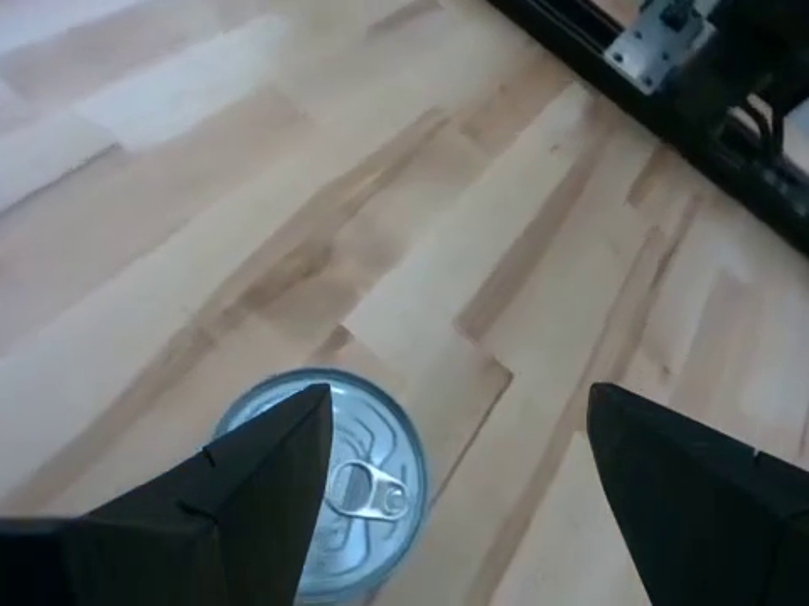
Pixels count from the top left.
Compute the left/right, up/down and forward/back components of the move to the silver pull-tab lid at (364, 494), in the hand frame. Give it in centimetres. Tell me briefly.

Estimate: 3.0 cm to the left, 8.3 cm down and 7.6 cm forward.

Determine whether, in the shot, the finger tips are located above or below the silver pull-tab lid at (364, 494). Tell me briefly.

In the shot, the finger tips are above the silver pull-tab lid at (364, 494).

